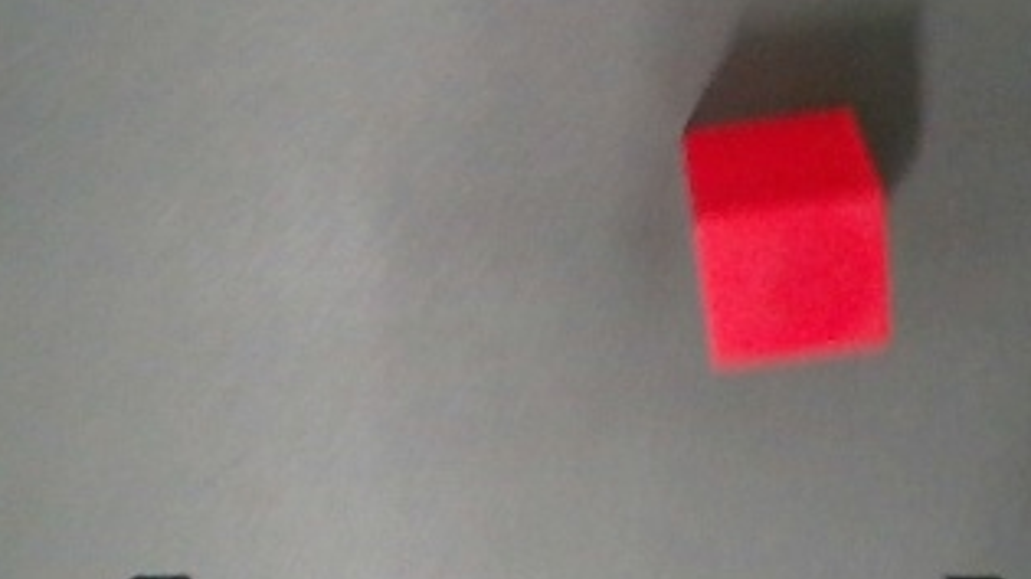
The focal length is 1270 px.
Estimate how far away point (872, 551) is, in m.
0.330
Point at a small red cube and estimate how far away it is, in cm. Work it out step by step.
Location: (790, 204)
Endpoints: (776, 119), (807, 359)
Span in the image = sqrt((807 - 776)^2 + (359 - 119)^2) = 242 px
Real span ≈ 4.9 cm
Depth = focal length * real span / span in the image = 1270 * 4.9 / 242 = 25.7 cm
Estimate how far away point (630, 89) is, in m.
0.262
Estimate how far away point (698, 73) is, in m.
0.260
